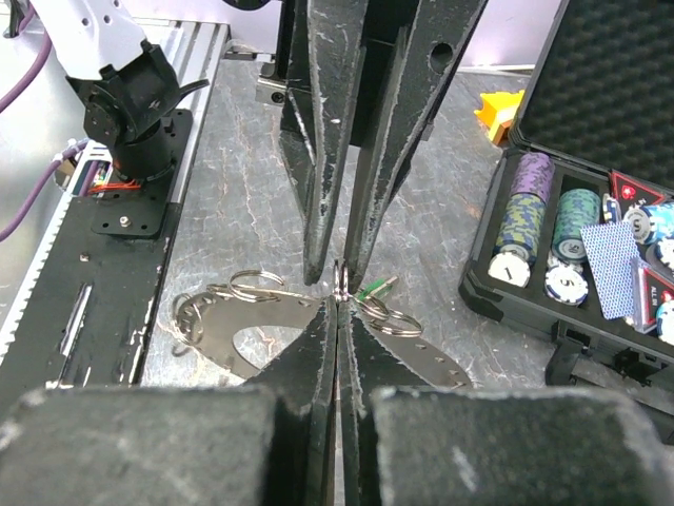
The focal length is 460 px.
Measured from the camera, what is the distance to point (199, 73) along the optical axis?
2.081 ft

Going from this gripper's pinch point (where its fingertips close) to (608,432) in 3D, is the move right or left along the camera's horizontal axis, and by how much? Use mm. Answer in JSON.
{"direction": "right", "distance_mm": 18}

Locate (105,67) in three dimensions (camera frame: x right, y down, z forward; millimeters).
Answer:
(-195, -156, 384)

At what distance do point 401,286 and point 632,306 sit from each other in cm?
21.4

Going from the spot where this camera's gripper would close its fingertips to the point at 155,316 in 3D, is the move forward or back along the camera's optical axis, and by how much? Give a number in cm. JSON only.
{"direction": "forward", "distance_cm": 28.7}

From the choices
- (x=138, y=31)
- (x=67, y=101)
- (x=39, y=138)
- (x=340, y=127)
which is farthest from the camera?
(x=67, y=101)

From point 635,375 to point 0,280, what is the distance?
23.27 inches

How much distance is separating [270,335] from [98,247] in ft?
0.667

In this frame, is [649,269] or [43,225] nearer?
[649,269]

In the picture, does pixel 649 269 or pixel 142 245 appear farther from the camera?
pixel 142 245

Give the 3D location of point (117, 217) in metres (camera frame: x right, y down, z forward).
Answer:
(-0.230, -0.037, 0.479)

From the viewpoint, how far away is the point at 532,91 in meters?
0.518

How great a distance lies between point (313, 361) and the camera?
92 mm

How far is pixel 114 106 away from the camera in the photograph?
0.407 metres

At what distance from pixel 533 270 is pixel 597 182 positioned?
0.516 ft

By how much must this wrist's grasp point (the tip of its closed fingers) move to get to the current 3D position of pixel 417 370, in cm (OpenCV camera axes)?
(7.4, 9.1, 26.8)

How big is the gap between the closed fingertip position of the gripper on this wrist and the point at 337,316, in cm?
2.5

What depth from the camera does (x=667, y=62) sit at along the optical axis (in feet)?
1.643

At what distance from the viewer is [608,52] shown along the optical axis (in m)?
0.510

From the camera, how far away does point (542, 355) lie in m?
0.435

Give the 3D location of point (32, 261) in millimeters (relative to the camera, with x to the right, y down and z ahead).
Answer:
(-304, 9, 455)

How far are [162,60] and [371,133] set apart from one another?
0.351 metres

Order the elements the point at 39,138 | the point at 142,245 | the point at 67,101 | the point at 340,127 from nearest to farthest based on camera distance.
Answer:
the point at 340,127
the point at 142,245
the point at 39,138
the point at 67,101

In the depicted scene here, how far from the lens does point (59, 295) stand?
43.5 centimetres

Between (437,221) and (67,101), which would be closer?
(437,221)

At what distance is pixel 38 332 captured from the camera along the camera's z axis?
1.359ft

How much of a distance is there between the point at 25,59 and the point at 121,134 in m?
0.342
